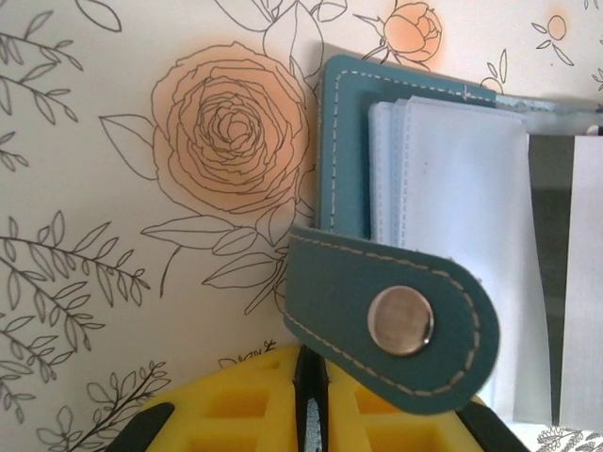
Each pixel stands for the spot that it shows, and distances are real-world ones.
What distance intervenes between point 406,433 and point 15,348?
75 millimetres

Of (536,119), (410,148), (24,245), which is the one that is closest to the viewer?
(24,245)

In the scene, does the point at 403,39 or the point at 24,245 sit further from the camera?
the point at 403,39

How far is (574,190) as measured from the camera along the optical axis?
0.107m

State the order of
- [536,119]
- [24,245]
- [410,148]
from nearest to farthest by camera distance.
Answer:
[24,245]
[410,148]
[536,119]

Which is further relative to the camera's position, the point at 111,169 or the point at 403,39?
the point at 403,39

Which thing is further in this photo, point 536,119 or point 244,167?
point 536,119

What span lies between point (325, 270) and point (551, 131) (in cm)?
9.9

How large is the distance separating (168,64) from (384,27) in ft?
0.188

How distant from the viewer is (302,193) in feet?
0.302

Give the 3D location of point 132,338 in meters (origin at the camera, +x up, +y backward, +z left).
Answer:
(-0.025, -0.080, 0.038)

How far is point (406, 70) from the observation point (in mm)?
101

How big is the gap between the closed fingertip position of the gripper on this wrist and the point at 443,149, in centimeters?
6.5

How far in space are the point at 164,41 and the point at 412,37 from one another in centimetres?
6.5

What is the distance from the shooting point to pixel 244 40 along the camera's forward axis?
85mm

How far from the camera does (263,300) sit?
90 mm

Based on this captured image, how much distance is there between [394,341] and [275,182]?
5.1cm

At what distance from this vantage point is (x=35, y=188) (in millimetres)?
72

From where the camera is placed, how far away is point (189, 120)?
8.1 centimetres

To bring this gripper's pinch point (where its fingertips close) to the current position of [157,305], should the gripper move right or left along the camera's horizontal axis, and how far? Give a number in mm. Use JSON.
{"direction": "left", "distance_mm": 34}

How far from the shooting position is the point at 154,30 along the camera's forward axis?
7.8 cm

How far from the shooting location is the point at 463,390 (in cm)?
4.6

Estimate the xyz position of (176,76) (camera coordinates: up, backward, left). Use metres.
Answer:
(0.033, -0.080, 0.028)

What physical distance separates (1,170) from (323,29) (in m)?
0.077

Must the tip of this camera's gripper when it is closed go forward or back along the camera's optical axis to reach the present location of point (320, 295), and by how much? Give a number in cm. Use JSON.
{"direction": "back", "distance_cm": 2.6}

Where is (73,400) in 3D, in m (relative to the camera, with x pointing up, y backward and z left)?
(-0.037, -0.076, 0.049)

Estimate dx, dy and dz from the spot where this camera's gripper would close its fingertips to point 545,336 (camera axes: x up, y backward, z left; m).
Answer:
(0.001, -0.016, -0.071)
